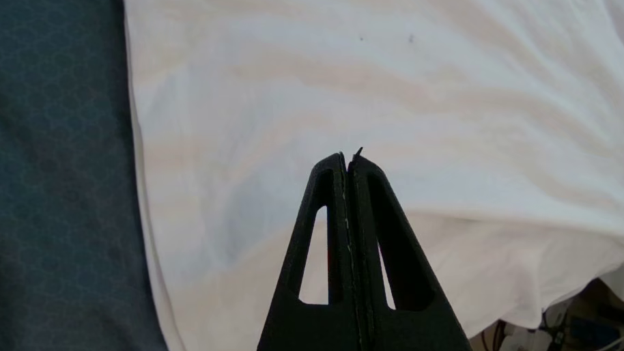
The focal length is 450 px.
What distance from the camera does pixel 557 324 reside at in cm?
124.2

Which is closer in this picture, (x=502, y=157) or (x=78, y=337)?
(x=78, y=337)

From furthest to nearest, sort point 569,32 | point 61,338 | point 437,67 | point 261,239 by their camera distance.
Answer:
point 569,32
point 437,67
point 261,239
point 61,338

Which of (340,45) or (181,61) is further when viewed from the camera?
(340,45)

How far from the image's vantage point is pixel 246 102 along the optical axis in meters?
0.23

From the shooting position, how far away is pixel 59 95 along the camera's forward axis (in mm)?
183

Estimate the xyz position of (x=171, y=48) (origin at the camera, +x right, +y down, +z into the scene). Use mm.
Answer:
(-65, -59, 206)

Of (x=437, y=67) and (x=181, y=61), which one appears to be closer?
(x=181, y=61)

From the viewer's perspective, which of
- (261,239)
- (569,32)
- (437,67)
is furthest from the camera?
(569,32)

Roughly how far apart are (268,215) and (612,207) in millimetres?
385

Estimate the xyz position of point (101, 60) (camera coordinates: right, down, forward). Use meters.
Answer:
(-0.092, -0.050, 0.193)

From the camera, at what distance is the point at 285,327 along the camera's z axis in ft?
0.26

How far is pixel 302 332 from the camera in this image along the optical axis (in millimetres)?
80

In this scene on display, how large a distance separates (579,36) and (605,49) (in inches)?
1.69

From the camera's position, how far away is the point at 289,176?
0.804 feet

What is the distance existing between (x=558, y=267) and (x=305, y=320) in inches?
15.88

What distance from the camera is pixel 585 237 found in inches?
16.66

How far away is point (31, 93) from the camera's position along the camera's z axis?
0.582ft

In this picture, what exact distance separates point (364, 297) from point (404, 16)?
9.57 inches

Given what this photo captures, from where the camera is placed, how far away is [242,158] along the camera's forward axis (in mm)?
229

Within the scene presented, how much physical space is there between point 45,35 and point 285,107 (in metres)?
0.11

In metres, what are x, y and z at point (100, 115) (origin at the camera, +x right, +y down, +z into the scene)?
(-0.092, -0.026, 0.192)

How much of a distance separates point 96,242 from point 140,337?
52 millimetres
